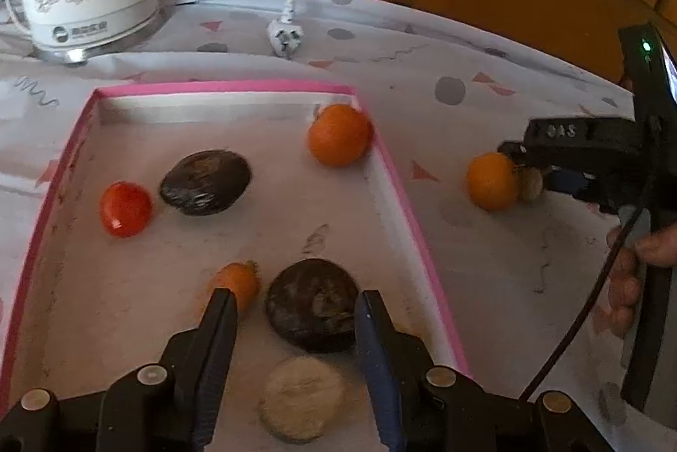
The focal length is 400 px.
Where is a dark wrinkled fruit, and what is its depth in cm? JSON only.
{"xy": [205, 183], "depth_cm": 19.9}
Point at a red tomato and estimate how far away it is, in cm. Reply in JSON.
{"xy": [126, 206], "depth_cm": 18.8}
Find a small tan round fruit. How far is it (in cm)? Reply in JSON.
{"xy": [302, 396], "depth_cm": 13.3}
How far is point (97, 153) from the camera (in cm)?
23.9
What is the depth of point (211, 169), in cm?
20.3
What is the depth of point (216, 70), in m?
0.303
